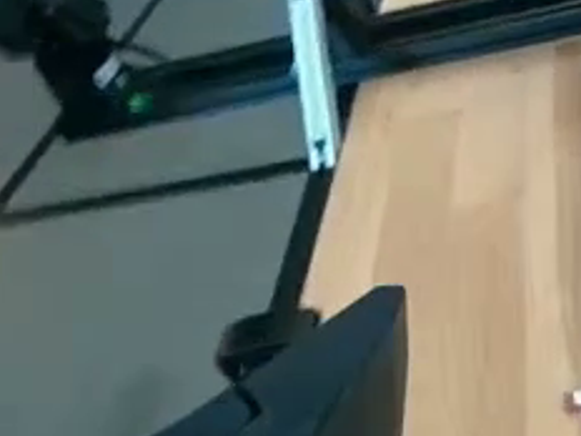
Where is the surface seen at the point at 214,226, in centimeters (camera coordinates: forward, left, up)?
(210.1, 17.5, -1.9)

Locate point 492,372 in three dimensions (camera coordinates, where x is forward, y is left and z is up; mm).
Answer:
(399, -101, -77)

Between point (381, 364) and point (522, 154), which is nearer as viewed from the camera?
point (381, 364)

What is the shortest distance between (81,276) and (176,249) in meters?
0.249

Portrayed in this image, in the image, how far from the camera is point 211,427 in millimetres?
70

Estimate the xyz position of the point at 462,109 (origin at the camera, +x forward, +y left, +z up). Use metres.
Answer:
(0.581, -0.125, 0.080)

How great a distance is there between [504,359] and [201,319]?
58.56 inches

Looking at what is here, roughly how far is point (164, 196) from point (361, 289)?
1859mm

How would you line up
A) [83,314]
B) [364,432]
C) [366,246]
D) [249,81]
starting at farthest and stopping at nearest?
[83,314]
[249,81]
[366,246]
[364,432]

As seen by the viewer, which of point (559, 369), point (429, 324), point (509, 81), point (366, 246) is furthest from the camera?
point (509, 81)

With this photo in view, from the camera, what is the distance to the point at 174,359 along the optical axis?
179.2 centimetres

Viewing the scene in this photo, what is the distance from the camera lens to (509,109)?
0.557 m

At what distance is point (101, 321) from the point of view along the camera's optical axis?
199.2 centimetres

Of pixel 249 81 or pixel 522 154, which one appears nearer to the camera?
pixel 522 154

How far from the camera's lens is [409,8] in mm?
682

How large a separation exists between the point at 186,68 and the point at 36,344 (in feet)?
4.640

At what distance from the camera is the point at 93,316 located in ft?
6.603

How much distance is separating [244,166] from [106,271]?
1.431 feet

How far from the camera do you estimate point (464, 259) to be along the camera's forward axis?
1.527ft

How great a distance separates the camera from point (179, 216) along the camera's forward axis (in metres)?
2.196

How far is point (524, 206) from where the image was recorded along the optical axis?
0.476 metres

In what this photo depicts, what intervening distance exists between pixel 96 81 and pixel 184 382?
1.088m

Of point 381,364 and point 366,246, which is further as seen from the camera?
point 366,246
